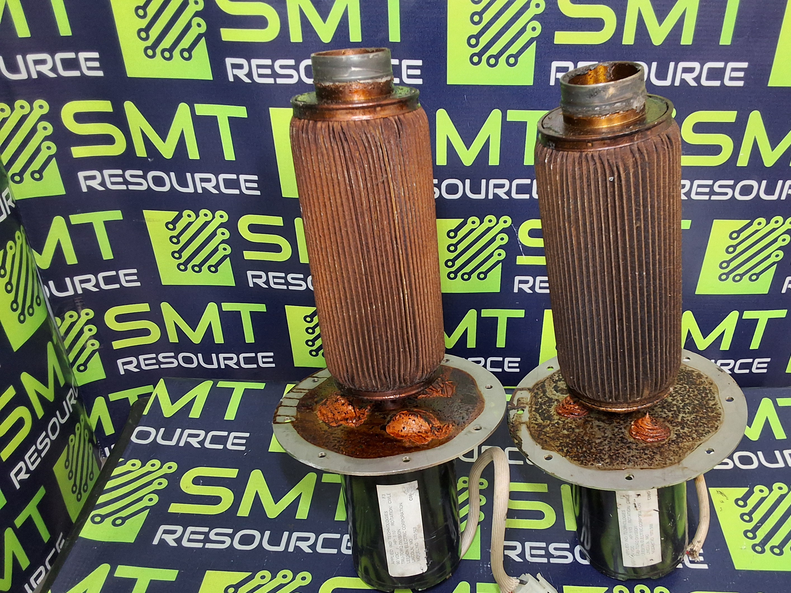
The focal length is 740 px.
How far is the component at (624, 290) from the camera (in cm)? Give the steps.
Edges: (627, 62), (624, 578)
Actual span ≈ 28.3 cm
Apparent span = √((627 - 624)² + (578 - 62)²) = 516 px
Distance = focal length × actual span / apparent span = 740 × 28.3 / 516 = 40.6 cm
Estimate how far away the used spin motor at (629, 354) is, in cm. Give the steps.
Edges: (643, 68), (594, 566)
Actual span ≈ 27.5 cm
Apparent span = √((643 - 594)² + (566 - 68)²) = 500 px
Distance = focal length × actual span / apparent span = 740 × 27.5 / 500 = 40.7 cm
